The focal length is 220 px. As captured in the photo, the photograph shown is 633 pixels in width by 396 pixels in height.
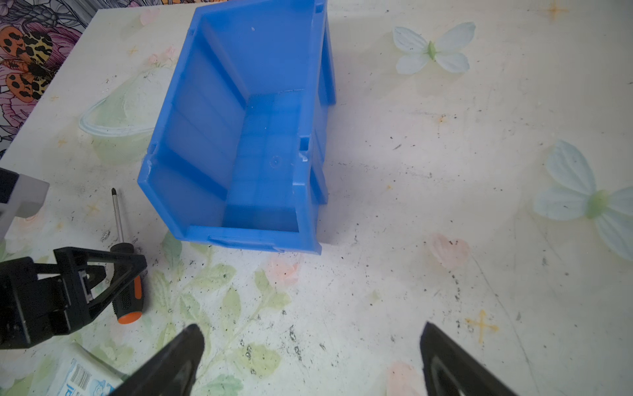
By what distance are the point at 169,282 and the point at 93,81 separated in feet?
1.519

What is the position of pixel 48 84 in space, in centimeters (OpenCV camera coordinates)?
(-63.5, -28.4, 53.7)

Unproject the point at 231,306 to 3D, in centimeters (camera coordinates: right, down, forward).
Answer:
(-9.2, 10.6, 25.9)

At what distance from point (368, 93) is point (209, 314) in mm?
333

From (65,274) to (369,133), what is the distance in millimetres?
340

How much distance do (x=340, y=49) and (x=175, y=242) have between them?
1.163 ft

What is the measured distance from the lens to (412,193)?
0.251m

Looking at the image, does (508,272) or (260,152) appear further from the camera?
(260,152)

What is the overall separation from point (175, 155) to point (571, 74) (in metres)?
0.440

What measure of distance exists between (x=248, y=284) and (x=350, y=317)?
0.121m

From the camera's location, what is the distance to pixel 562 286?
199 mm

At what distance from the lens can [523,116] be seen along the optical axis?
0.249m

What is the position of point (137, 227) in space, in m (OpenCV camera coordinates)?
(-0.253, 0.025, 0.323)

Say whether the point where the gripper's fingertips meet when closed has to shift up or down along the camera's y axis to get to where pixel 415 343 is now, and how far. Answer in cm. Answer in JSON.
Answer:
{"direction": "down", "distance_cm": 6.9}

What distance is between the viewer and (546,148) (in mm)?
234

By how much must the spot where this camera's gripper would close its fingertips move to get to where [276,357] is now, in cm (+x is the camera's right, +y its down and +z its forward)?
(-3.5, 9.6, 13.9)

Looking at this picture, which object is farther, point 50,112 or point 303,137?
point 50,112

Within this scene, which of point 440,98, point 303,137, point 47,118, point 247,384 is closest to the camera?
point 303,137

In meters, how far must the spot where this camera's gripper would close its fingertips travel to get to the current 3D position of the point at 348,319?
0.151

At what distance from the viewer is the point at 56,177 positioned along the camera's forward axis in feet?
1.298

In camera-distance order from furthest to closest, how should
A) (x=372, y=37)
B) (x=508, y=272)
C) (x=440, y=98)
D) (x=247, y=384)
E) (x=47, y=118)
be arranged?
(x=47, y=118) → (x=372, y=37) → (x=440, y=98) → (x=247, y=384) → (x=508, y=272)

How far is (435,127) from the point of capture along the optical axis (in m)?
0.268

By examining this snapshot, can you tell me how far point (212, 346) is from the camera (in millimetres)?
250

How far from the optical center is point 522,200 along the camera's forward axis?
22.5 cm

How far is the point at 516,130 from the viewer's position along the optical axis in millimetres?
246

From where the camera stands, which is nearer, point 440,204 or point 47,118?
point 440,204

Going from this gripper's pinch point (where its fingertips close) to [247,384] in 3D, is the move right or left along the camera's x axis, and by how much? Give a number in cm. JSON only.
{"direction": "left", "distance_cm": 6.5}
